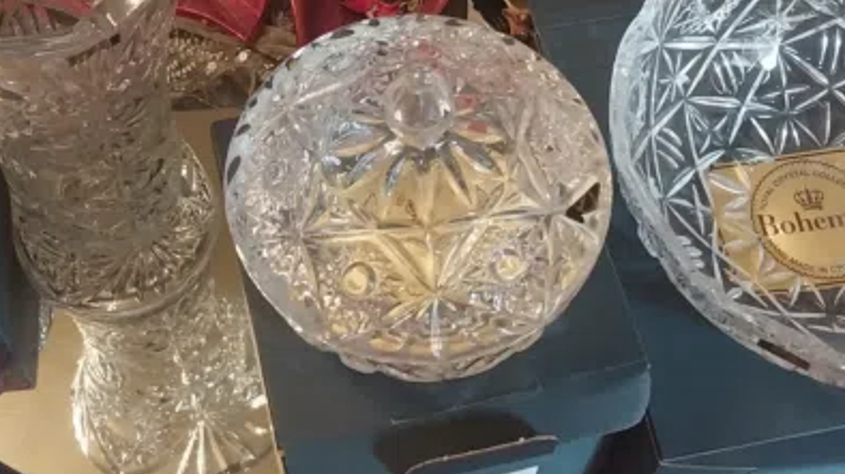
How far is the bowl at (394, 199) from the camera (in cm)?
38.9
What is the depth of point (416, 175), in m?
0.327
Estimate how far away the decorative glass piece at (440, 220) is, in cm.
38.9
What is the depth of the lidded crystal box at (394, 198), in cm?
38.9
